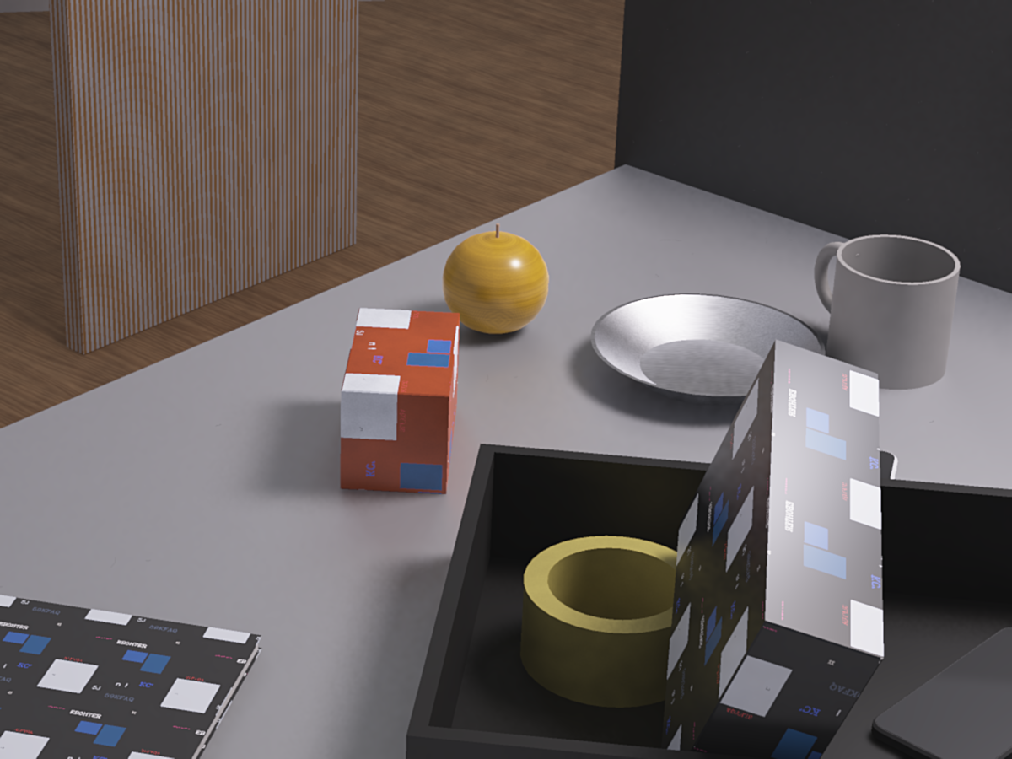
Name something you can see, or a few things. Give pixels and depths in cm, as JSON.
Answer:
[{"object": "plate", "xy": [697, 343], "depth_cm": 169.3}, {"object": "box", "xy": [400, 401], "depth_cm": 146.2}]

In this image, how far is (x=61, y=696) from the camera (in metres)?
1.26

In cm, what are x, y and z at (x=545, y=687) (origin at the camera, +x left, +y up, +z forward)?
(-2.2, -17.0, 129.6)

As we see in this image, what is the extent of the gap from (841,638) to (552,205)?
2.912 ft

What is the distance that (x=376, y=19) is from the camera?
4727mm

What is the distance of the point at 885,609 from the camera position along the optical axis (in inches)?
54.47

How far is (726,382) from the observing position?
164.0 cm

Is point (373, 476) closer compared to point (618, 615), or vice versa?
point (618, 615)

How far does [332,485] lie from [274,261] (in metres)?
2.11

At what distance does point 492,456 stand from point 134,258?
2.04 m

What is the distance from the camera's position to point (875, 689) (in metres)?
1.31

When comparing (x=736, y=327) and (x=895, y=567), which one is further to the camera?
(x=736, y=327)

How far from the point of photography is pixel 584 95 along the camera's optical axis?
14.354 ft

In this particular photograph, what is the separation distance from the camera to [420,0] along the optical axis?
4.85 metres

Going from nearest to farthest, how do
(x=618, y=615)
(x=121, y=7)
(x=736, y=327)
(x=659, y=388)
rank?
1. (x=618, y=615)
2. (x=659, y=388)
3. (x=736, y=327)
4. (x=121, y=7)

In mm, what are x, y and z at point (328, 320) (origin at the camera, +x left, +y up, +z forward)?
(129, 43, 1714)

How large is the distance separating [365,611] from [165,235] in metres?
2.08

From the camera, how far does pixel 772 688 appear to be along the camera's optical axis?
1.10 meters
